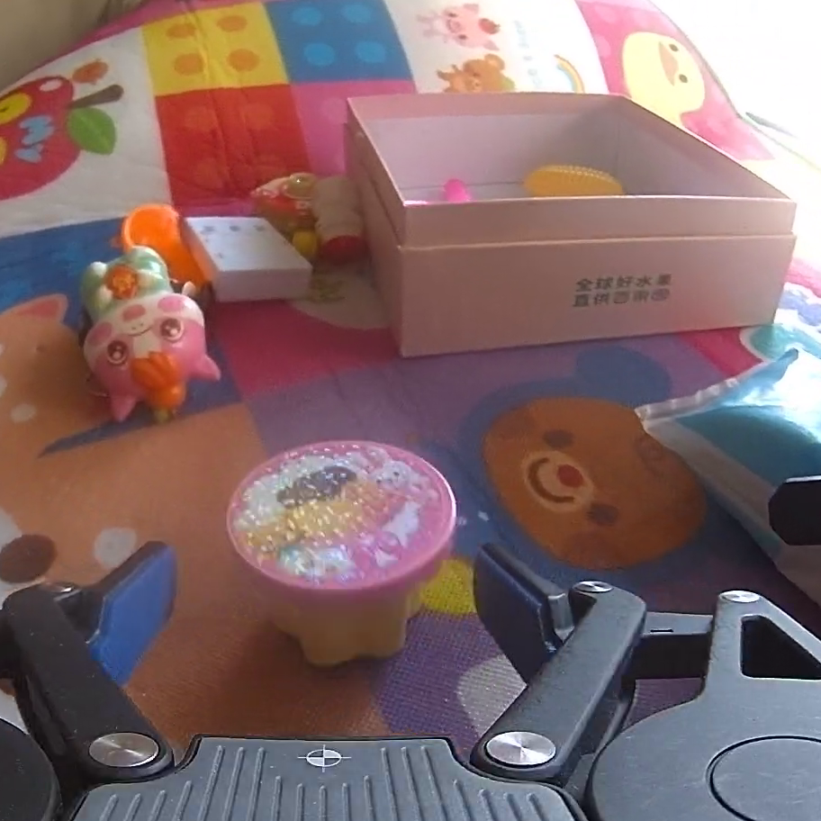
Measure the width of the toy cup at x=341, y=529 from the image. 5 cm
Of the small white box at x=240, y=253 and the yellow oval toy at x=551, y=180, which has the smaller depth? the small white box
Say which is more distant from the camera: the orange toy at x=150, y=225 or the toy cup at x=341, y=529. the orange toy
